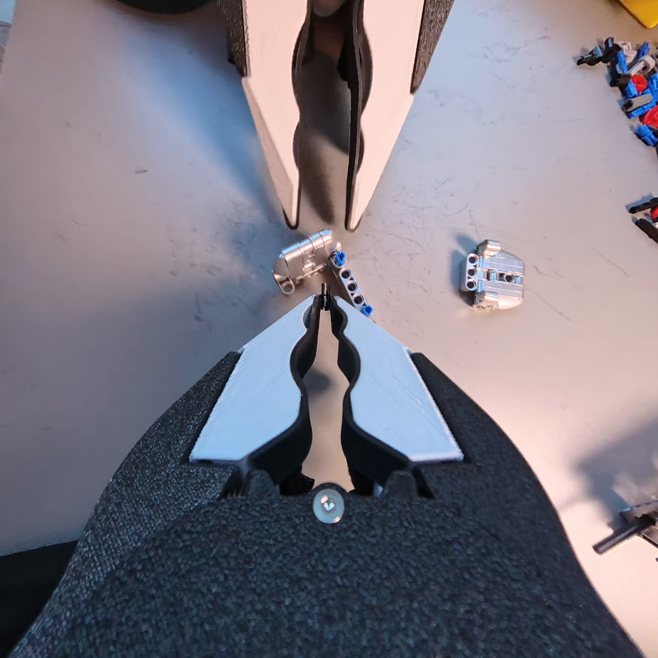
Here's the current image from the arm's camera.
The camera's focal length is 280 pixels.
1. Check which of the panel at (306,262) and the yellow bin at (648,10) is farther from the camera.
the yellow bin
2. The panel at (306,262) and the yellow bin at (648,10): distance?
12.8in
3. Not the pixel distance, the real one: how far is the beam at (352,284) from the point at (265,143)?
3.2in
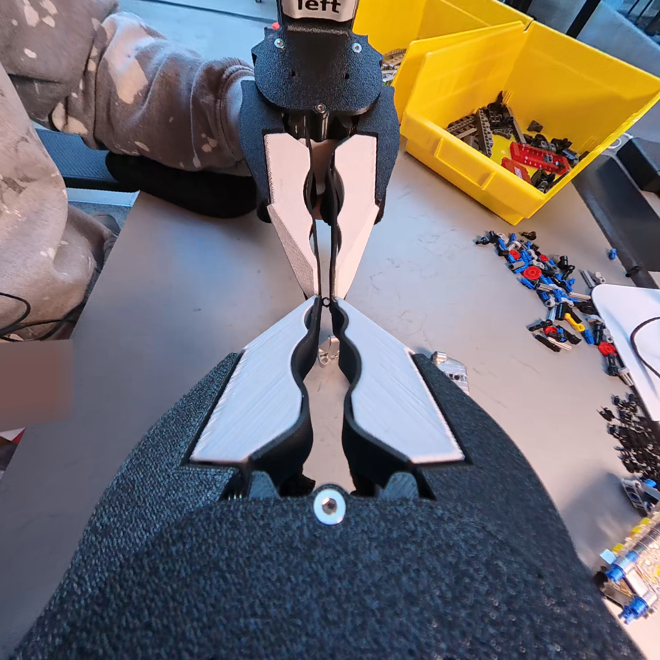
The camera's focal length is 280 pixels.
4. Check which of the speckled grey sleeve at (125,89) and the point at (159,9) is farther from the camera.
the point at (159,9)
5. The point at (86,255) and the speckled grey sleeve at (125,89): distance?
6.2in
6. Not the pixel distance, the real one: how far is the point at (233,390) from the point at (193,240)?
9.9in
